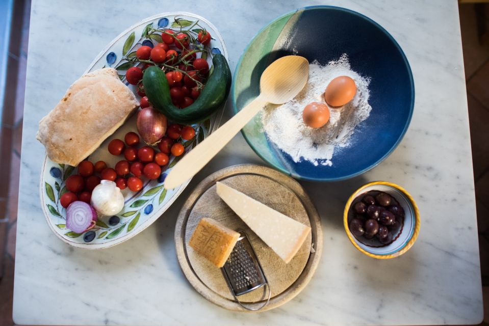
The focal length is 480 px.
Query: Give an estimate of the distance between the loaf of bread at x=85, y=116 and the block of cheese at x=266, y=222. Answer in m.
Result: 0.337 metres
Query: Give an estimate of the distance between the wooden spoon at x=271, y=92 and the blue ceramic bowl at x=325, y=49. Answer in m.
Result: 0.116 metres
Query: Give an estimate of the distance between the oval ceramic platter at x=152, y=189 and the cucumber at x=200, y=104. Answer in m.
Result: 0.167 metres
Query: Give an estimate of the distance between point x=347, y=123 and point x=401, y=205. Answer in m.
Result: 0.156 metres
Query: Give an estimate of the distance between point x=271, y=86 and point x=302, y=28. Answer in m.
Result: 0.105 metres
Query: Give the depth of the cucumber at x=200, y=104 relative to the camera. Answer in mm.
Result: 747 millimetres
